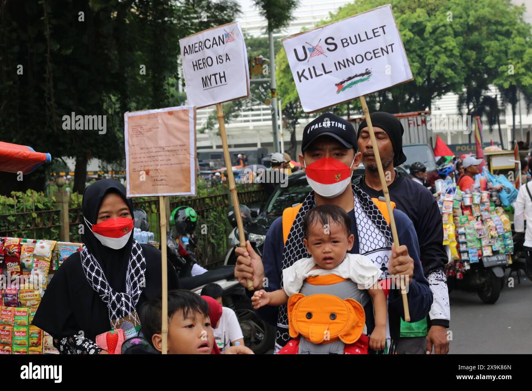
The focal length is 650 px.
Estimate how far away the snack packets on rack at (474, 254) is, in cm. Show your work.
Edges: (472, 247), (474, 262)
True size ≈ 21.8 cm
Size in pixels = √((474 − 472)² + (262 − 247)²) = 15 px
Depth = focal length × true size / size in pixels = 650 × 21.8 / 15 = 944.7 cm
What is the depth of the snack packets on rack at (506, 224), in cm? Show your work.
Edges: (503, 213), (509, 231)
True size ≈ 26.9 cm
Size in pixels = √((509 − 503)² + (231 − 213)²) = 19 px
Depth = focal length × true size / size in pixels = 650 × 26.9 / 19 = 920.3 cm
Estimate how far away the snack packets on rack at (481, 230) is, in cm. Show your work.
Edges: (478, 221), (482, 237)
True size ≈ 23.7 cm
Size in pixels = √((482 − 478)² + (237 − 221)²) = 16 px
Depth = focal length × true size / size in pixels = 650 × 23.7 / 16 = 962.8 cm
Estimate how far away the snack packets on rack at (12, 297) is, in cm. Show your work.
Edges: (11, 288), (11, 306)
True size ≈ 14.6 cm
Size in pixels = 306 − 288 = 18 px
Depth = focal length × true size / size in pixels = 650 × 14.6 / 18 = 527.2 cm
